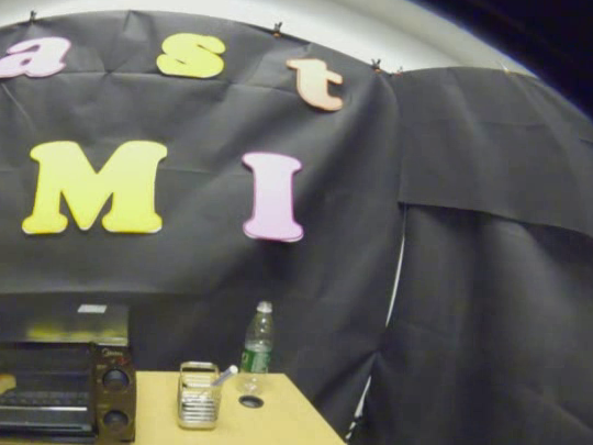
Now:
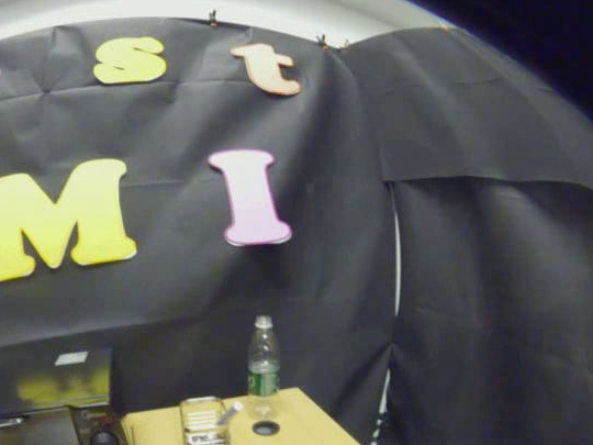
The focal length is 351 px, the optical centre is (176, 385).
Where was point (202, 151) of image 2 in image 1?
[239, 148]
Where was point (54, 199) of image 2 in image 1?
[96, 169]
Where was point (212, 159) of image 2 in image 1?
[246, 158]
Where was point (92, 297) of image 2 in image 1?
[113, 261]
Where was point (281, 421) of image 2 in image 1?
[266, 398]
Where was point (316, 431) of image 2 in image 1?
[298, 413]
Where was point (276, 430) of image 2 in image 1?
[260, 405]
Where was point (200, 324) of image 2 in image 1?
[206, 302]
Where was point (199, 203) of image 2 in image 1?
[226, 195]
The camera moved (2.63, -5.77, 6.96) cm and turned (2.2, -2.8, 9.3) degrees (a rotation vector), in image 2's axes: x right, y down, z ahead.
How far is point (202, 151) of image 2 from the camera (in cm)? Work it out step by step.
Same point in image 1: (239, 148)
Lens distortion: too large to triangulate
Depth ~ 66.3 cm
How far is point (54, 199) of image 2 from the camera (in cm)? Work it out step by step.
Same point in image 1: (96, 169)
Lens distortion: too large to triangulate
Depth ~ 67.3 cm
